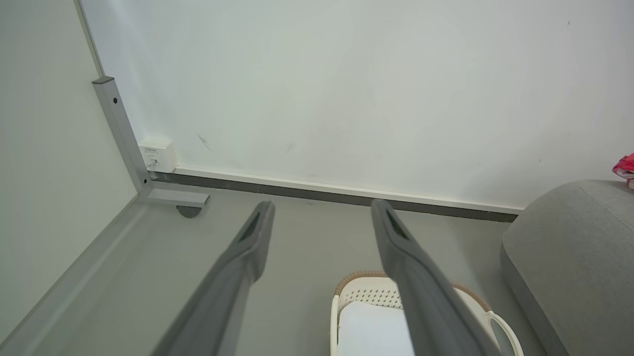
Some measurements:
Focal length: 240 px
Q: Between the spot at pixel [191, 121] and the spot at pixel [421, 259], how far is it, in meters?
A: 0.785m
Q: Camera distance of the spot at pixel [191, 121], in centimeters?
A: 70.9cm
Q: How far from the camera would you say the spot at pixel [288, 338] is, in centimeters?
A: 49.6cm
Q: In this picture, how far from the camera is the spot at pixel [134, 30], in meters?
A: 0.567m
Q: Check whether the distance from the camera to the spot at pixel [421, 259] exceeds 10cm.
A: no
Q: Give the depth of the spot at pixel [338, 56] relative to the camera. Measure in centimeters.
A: 58.4cm
